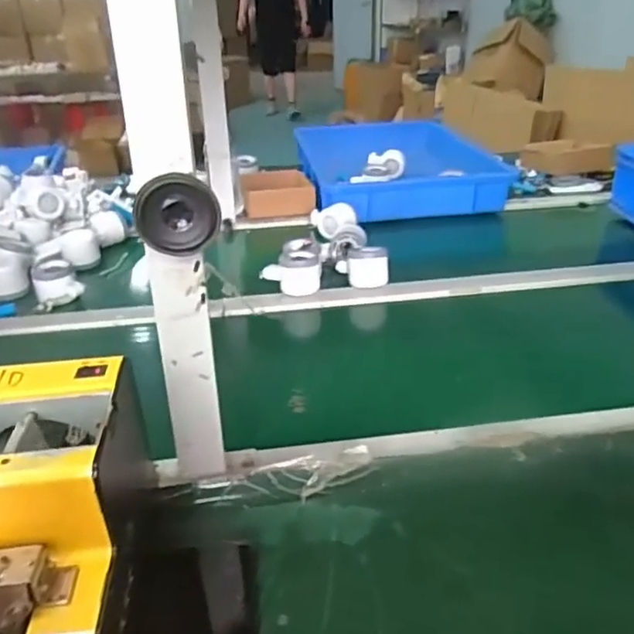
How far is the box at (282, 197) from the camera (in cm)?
122.9
